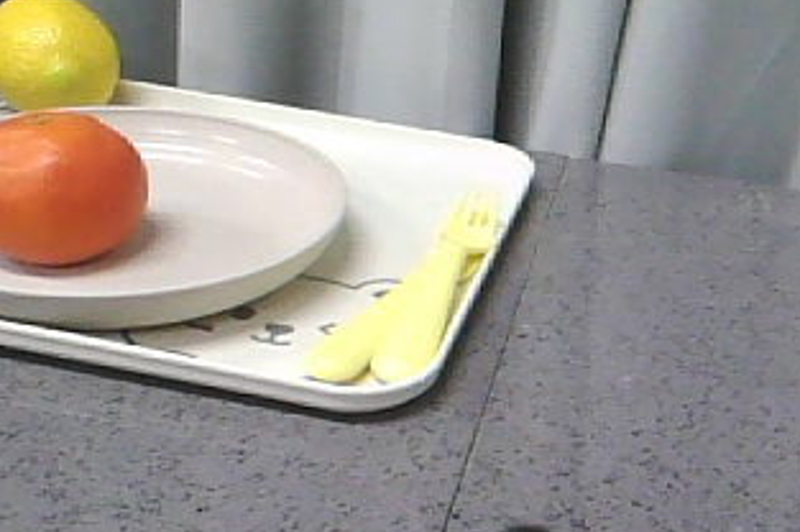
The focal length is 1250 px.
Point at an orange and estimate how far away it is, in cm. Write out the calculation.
Position in the image: (54, 185)
Endpoints: (52, 113), (52, 264)
Size in pixels = 264 - 113 = 151 px
Physical size ≈ 6.2 cm
Distance from the camera = focal length · physical size / size in pixels = 1250 · 6.2 / 151 = 51.3 cm
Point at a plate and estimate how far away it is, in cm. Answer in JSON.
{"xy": [246, 205], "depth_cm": 60.7}
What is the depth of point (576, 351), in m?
0.51
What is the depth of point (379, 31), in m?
0.71
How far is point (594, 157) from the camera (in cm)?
71.6
